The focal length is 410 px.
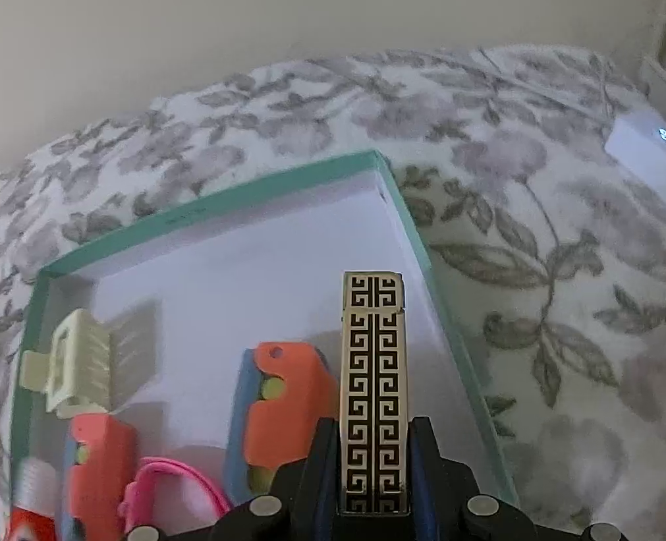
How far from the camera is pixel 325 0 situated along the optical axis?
1.110 ft

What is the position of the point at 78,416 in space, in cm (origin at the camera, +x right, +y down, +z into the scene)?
(-12.9, 6.7, 16.4)

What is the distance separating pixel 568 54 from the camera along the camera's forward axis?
33.0cm

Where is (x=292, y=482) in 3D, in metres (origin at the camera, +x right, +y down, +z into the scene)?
(-0.011, 0.053, 0.093)

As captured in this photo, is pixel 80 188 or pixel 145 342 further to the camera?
pixel 80 188

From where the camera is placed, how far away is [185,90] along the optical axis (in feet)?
1.255

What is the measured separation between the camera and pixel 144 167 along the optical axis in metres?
0.308

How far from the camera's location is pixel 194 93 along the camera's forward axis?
37.2cm

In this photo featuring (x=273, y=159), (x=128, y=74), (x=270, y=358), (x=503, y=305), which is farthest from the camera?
(x=128, y=74)

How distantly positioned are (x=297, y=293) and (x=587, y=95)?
0.306 m

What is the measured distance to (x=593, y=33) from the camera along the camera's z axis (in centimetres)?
33.2

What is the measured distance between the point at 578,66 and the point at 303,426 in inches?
16.09

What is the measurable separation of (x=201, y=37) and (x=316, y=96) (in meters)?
0.164

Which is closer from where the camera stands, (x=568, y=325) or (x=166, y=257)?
(x=568, y=325)

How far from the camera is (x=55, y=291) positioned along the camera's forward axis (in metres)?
0.229

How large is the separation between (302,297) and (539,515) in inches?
5.94

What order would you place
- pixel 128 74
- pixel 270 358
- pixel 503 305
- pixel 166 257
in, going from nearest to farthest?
pixel 270 358
pixel 503 305
pixel 166 257
pixel 128 74

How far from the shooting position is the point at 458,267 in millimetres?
202

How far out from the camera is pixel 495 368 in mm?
168

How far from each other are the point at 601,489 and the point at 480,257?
13.1 centimetres

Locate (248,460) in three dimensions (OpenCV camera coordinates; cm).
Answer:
(-3.3, 7.1, 14.0)

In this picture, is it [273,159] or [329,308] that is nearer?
[329,308]

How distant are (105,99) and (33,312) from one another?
309 mm
